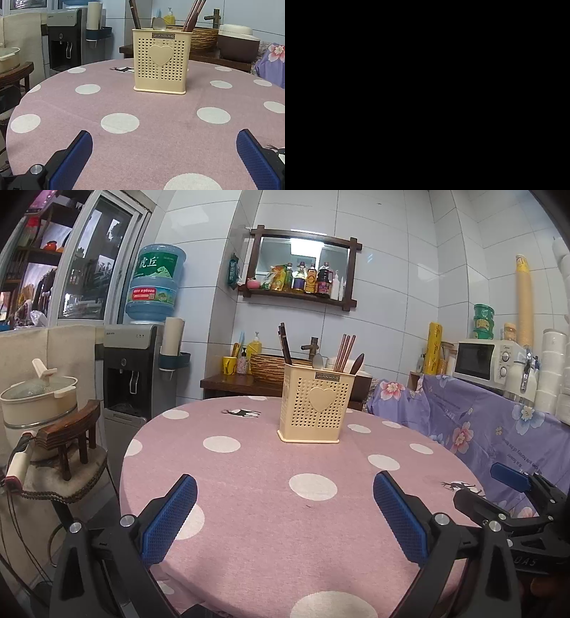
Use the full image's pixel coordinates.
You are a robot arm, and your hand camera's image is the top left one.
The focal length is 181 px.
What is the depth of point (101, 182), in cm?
18.5
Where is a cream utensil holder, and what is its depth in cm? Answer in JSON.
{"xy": [161, 64], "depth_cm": 43.6}
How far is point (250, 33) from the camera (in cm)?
84.3
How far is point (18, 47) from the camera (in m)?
0.85
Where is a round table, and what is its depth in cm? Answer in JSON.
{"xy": [158, 140], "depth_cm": 27.9}
